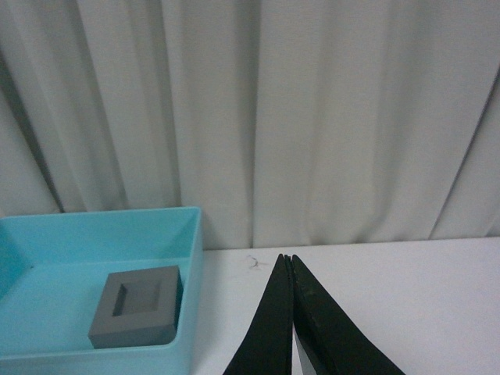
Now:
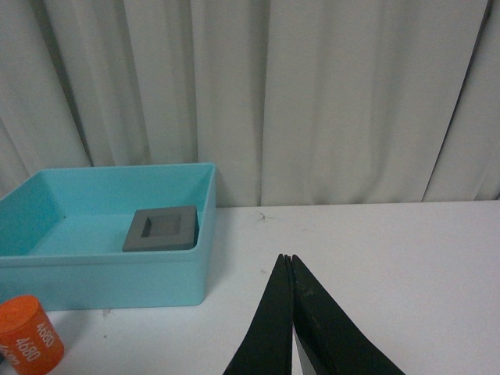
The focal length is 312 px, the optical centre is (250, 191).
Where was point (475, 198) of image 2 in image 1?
[487, 234]
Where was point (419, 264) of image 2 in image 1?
[432, 323]
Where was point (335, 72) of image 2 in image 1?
[336, 107]
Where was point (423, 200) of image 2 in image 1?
[430, 238]
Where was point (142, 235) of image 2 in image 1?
[114, 313]
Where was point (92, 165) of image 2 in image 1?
[61, 209]
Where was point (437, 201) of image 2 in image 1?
[445, 237]
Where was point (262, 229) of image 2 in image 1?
[255, 279]
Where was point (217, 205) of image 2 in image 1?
[204, 249]
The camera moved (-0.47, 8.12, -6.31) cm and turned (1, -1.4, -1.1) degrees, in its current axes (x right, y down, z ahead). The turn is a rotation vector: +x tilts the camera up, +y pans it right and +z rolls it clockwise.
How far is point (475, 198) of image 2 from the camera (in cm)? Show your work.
Match in image 1: (487, 234)
Lens distortion: small
Without the rotation = (487, 234) rotated by (-1, 1.4, 1.1) degrees = (499, 245)
Disparity in y = 245 - 198 = 47 px
Pixels from centre = 245 - 191 = 54 px
Depth = (focal length * move down - pixels from centre * move ahead) / disparity = (312 * 8.12 - 54 * (-6.31)) / 47 = (2533.44 - (-340.74)) / 47 = 2874.18 / 47 = 61.2 cm
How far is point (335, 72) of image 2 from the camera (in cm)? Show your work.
Match in image 1: (336, 107)
Lens distortion: small
Without the rotation = (336, 107) rotated by (-1, 1.4, 1.1) degrees = (345, 114)
Disparity in y = 114 - 72 = 42 px
Pixels from centre = 114 - 191 = -77 px
Depth = (focal length * move down - pixels from centre * move ahead) / disparity = (312 * 8.12 - (-77) * (-6.31)) / 42 = (2533.44 - 485.87) / 42 = 2047.57 / 42 = 48.8 cm
